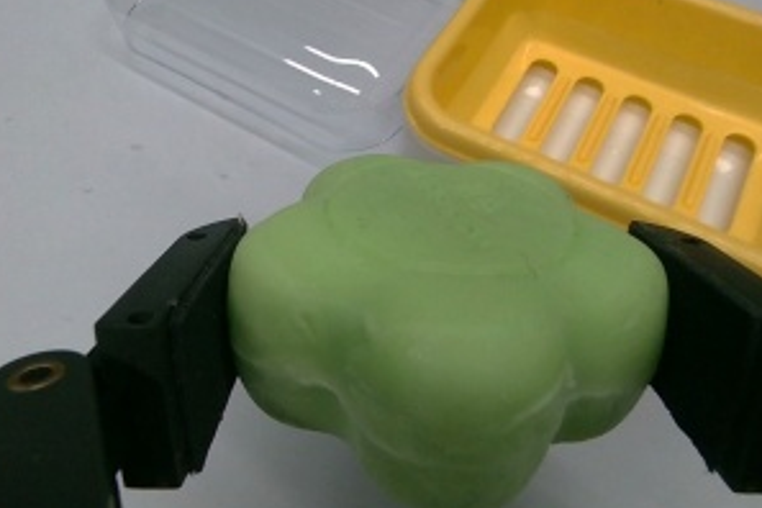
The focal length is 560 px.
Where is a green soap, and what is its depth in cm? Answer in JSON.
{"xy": [450, 306], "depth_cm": 6.8}
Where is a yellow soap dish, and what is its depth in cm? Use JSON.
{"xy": [706, 114], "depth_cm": 18.9}
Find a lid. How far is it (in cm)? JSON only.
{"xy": [283, 21], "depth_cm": 22.7}
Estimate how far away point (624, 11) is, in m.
0.188
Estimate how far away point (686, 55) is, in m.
0.188
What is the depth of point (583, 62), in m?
0.200
